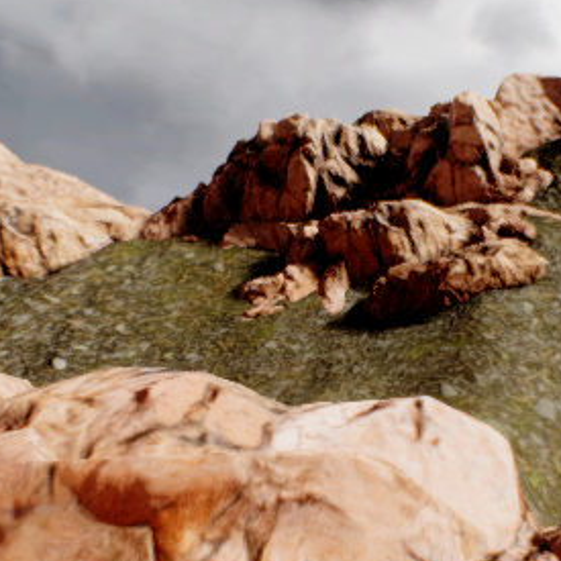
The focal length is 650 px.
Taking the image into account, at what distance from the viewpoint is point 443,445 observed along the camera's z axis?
42.5ft

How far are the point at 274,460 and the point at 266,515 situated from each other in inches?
29.1

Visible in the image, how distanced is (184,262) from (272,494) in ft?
156

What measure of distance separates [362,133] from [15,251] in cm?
3149

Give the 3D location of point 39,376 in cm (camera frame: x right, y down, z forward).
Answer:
(-1459, 613, 4136)

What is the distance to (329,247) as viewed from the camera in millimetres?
48607

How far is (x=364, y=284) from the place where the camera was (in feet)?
155

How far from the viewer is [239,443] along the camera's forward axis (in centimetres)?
1269

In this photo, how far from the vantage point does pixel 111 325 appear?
153ft

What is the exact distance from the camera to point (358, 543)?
9.17 meters

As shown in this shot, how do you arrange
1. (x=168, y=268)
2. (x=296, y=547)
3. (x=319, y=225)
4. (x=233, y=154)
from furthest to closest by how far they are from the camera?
(x=233, y=154) > (x=168, y=268) > (x=319, y=225) > (x=296, y=547)

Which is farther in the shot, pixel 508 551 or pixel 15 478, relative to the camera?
pixel 508 551

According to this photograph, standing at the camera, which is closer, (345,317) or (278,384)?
(278,384)

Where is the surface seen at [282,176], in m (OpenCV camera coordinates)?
(0.50, -8.93, 59.53)

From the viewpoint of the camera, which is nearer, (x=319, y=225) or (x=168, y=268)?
(x=319, y=225)

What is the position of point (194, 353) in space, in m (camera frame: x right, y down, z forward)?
(-5.19, 4.81, 41.41)

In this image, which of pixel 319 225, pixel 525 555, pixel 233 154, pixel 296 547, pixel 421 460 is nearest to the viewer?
pixel 296 547

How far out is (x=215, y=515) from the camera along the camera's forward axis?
8.32m

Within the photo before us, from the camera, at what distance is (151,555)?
310 inches

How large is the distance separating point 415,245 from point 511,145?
17297 mm

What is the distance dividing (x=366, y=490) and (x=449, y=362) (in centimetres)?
2395

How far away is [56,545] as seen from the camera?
8387 millimetres

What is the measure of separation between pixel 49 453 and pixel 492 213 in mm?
43737
